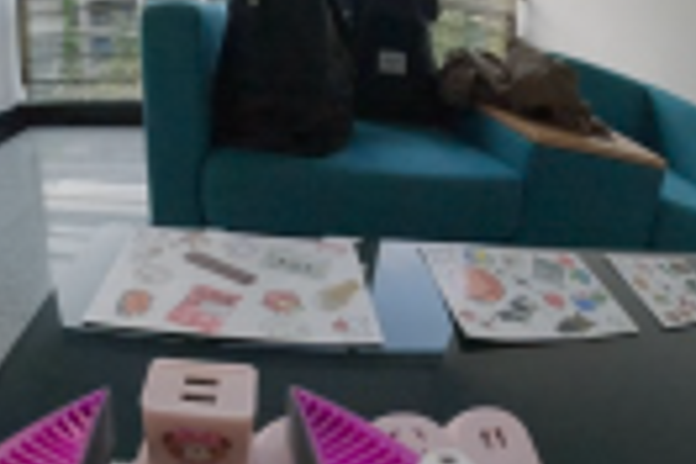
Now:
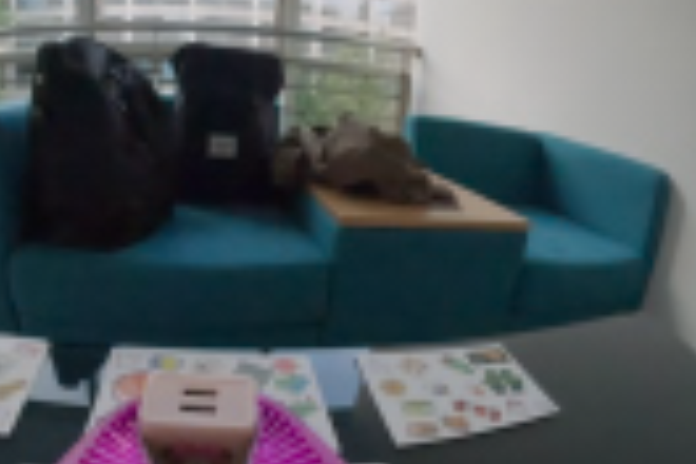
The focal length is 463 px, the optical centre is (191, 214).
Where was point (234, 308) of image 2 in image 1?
[441, 222]
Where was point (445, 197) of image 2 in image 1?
[600, 130]
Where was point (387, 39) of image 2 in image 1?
out of view
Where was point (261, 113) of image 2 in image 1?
[426, 33]
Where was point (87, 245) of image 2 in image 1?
[292, 151]
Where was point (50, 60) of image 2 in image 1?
out of view
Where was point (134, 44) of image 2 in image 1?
out of view
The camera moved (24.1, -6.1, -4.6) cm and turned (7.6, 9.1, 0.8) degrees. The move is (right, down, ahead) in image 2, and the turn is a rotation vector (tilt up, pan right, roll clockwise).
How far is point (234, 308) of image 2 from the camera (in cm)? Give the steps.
In image 1: (441, 222)
Lens distortion: too large to triangulate
Depth ≈ 81.8 cm
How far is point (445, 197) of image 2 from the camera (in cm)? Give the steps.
In image 1: (600, 130)
Lens distortion: too large to triangulate
Depth ≈ 88.9 cm
